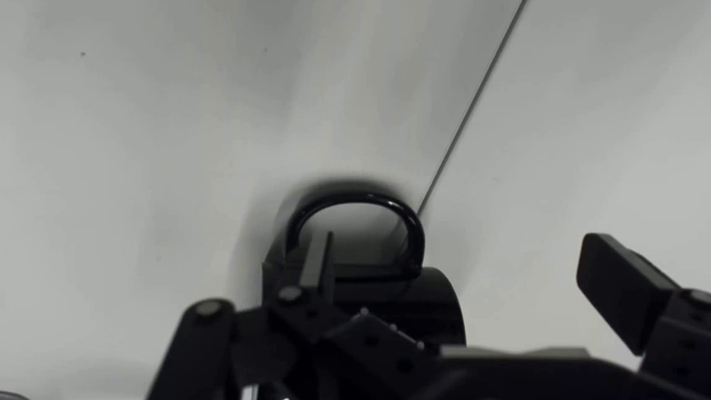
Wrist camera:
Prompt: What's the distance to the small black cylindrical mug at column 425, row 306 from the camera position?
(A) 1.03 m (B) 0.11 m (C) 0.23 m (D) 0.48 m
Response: C

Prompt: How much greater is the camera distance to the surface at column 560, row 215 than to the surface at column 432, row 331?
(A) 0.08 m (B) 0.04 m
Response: A

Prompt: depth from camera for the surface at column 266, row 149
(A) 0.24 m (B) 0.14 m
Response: A

